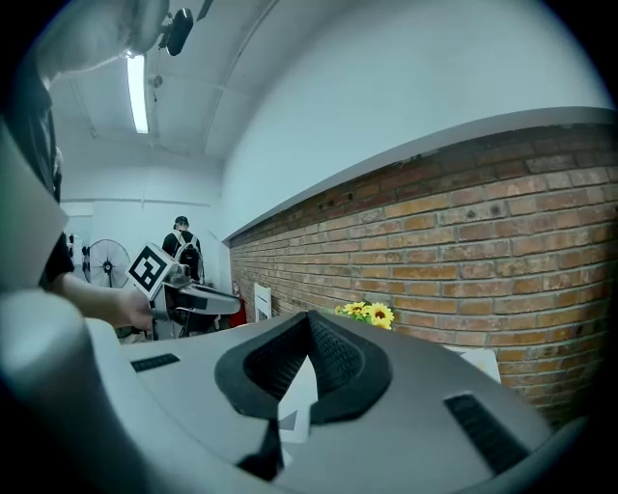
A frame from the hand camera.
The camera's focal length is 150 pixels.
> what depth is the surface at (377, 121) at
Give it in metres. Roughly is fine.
0.40
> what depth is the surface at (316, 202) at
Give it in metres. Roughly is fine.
0.83
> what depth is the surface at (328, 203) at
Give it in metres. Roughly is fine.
0.76
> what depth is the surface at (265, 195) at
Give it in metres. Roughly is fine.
1.02
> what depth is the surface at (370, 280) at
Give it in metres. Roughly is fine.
0.58
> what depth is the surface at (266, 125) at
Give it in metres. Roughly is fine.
1.09
